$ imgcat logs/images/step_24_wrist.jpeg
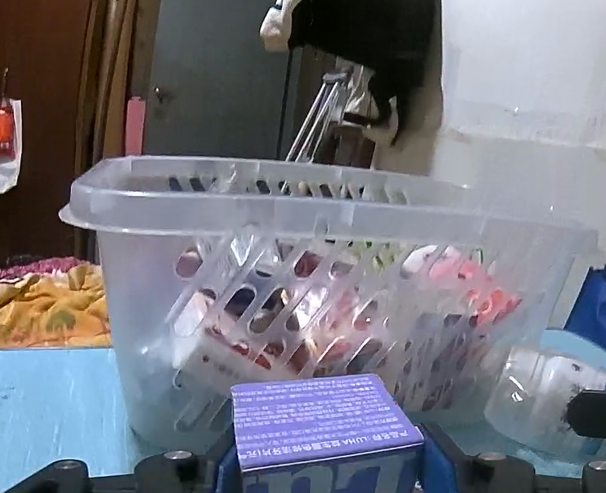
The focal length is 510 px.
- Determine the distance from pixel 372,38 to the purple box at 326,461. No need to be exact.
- 1348 mm
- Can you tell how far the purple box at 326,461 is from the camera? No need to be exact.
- 119 mm
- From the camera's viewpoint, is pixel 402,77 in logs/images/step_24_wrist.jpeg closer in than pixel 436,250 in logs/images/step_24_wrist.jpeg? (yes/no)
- No
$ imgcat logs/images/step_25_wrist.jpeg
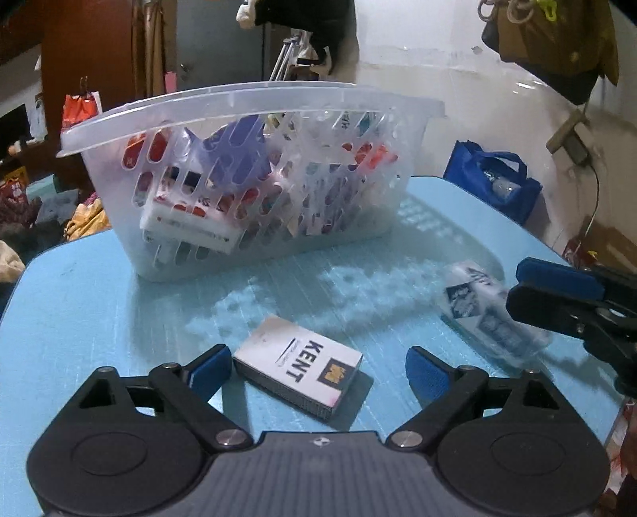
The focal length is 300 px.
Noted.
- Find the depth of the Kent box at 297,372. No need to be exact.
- 135 mm
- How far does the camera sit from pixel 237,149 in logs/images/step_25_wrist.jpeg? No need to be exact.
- 159 mm
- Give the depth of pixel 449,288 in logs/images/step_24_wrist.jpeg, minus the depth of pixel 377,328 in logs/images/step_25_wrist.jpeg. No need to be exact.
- 59 mm
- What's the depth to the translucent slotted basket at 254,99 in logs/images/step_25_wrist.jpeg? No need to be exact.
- 132 mm
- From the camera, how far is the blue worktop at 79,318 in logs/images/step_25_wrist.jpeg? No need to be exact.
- 168 mm
